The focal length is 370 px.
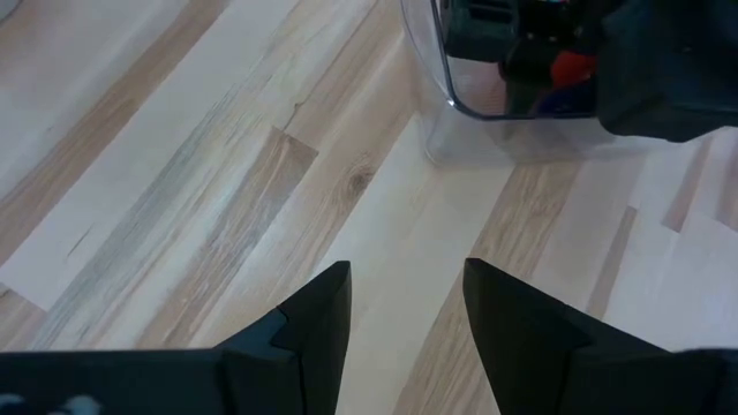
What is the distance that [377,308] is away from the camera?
0.829ft

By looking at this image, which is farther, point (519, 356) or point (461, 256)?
point (461, 256)

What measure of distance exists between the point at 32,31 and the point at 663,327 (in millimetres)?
518

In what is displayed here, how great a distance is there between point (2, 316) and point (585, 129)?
0.429m

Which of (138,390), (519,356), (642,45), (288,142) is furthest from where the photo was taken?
(288,142)

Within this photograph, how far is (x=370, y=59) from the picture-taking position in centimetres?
30.0

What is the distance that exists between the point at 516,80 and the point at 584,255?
146 mm

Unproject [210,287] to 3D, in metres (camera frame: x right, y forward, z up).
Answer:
(-0.108, 0.248, -0.051)

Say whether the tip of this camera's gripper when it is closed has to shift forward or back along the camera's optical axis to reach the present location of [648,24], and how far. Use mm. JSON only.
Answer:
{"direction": "forward", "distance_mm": 41}

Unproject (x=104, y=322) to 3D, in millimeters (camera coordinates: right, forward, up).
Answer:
(-173, 239, -72)

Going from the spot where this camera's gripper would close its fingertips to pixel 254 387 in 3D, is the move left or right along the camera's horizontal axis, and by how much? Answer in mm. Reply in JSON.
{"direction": "left", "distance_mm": 23}

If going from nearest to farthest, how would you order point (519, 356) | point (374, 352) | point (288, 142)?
point (519, 356) → point (374, 352) → point (288, 142)

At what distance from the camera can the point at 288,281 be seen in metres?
0.253

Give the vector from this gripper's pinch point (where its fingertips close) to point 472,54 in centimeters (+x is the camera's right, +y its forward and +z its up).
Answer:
(4.0, 7.7, 9.8)

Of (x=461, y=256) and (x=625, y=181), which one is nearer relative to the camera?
(x=461, y=256)

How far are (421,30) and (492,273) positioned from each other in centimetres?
27.4

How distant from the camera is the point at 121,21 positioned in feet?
0.959

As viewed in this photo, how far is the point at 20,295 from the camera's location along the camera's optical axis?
0.785 feet

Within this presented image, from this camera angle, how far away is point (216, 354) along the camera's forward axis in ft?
0.116

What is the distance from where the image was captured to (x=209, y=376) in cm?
3.5

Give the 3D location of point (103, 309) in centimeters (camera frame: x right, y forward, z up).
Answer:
(-17.6, 24.1, -6.4)

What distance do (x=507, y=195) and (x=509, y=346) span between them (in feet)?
0.714

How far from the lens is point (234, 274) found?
25.2 cm

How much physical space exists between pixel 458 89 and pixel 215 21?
0.203 m

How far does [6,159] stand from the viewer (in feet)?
0.853

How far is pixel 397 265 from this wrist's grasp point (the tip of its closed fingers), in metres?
0.153
